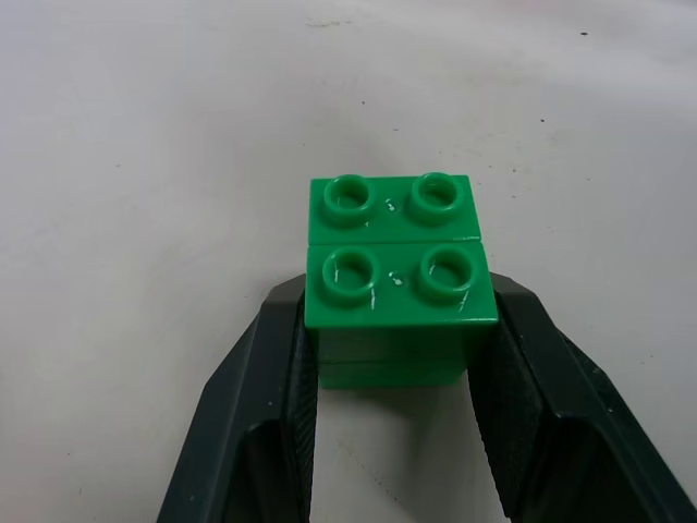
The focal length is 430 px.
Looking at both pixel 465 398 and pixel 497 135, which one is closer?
pixel 465 398

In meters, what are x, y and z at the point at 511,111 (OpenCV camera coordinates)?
(0.060, -0.056, 0.157)

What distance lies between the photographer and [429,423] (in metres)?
0.093

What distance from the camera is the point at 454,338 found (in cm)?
7.7

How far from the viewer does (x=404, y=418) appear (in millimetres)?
93

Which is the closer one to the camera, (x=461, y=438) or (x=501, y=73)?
(x=461, y=438)

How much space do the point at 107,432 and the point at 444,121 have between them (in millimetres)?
139

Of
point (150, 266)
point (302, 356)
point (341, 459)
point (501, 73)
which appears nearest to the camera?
point (302, 356)

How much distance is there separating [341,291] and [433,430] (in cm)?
4.2

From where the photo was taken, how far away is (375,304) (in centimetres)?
7.4

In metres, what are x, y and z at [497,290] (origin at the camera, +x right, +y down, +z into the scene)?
(0.029, 0.005, 0.083)

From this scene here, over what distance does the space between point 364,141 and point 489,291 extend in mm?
89

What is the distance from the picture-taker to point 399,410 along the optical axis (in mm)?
94

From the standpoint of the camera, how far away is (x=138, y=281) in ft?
0.391

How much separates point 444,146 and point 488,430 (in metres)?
0.097

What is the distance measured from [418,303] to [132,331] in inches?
3.08

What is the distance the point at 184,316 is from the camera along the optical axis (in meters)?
0.112

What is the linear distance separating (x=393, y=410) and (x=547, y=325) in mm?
40

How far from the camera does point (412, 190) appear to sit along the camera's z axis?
84 millimetres

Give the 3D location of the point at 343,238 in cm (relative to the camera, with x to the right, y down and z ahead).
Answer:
(-0.1, -0.5, 8.2)

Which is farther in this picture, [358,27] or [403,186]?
[358,27]

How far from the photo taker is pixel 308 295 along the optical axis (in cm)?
7.6

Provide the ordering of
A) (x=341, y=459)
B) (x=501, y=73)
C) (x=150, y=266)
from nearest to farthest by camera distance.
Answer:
(x=341, y=459) < (x=150, y=266) < (x=501, y=73)
